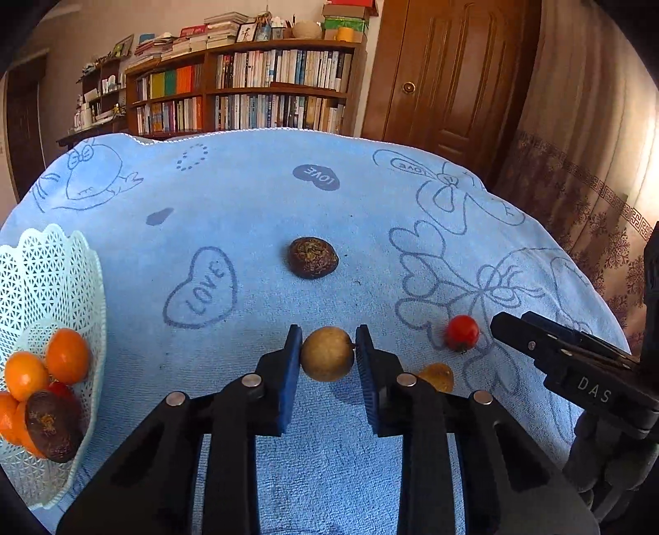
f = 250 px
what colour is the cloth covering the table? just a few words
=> light blue
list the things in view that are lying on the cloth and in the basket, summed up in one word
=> fruit
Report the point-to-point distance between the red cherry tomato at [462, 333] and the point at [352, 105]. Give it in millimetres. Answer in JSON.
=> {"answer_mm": 1218}
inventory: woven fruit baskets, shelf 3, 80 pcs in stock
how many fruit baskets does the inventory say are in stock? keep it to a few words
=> 80 pcs
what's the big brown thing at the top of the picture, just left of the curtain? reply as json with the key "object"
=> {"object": "door"}
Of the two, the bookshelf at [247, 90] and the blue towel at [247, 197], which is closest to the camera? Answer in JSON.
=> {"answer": "blue towel"}
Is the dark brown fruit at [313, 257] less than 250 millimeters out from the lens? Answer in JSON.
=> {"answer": true}
